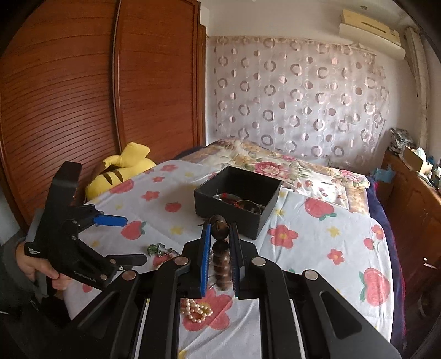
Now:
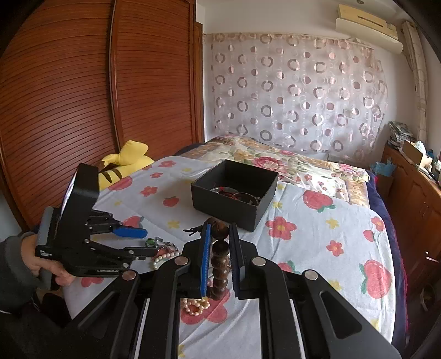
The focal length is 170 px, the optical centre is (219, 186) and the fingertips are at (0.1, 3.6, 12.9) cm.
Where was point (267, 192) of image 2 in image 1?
[270, 200]
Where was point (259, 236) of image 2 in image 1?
[261, 244]
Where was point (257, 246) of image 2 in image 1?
[259, 251]
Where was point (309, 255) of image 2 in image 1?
[310, 264]
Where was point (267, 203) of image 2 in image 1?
[269, 211]
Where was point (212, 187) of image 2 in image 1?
[214, 193]
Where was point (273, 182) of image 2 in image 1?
[276, 190]
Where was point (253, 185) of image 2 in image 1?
[256, 193]
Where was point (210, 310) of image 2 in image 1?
[213, 317]
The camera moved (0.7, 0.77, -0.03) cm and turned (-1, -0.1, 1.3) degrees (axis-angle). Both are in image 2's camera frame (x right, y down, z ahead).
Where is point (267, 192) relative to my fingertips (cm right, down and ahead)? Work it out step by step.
Match in image 1: (270, 200)
Lens distortion: small
Without the rotation = (270, 200) rotated by (1, 0.1, -1.3) degrees = (271, 196)
Shift in x = 271 - 267 = 4 px, too small to triangulate
Depth ≈ 28.2 cm
Right of the camera ≈ 8.2 cm
Down from the camera ≈ 1.0 cm
Offset = (right, down, depth) - fingertips = (8.2, 1.0, 28.2) - (0.1, 3.6, 12.9) = (8.1, -2.6, 15.3) cm
Is that point where the fingertips would close? no
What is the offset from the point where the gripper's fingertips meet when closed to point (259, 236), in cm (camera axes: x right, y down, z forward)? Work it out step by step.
Match in image 1: (261, 244)
Lens distortion: small
Without the rotation = (261, 244) rotated by (1, 0.1, -1.3) degrees = (262, 240)
Shift in y = 240 - 236 = 4 px, too small to triangulate
Depth ≈ 26.7 cm
Right of the camera ≈ 6.5 cm
Down from the camera ≈ 8.3 cm
Offset = (right, down, depth) - fingertips = (6.5, 8.3, 26.7) - (0.1, 3.6, 12.9) = (6.4, 4.7, 13.8) cm
Is that point where the fingertips would close? no
